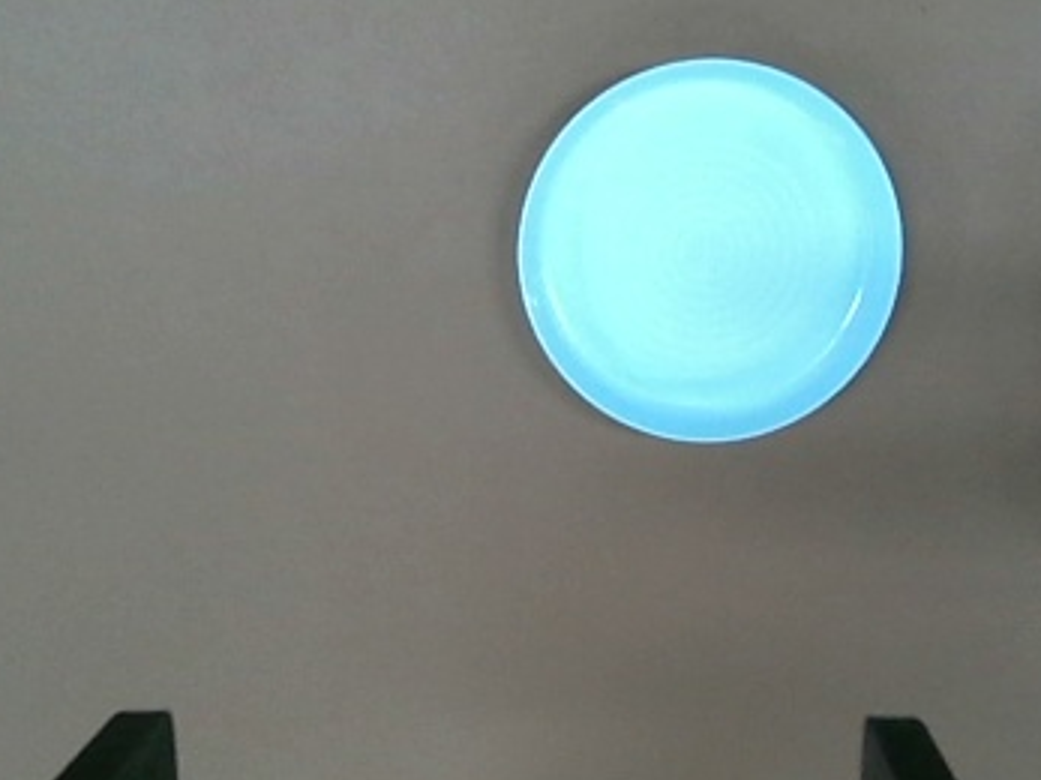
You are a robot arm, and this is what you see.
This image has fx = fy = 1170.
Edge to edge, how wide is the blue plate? About 187 mm.
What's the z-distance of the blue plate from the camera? About 576 mm.
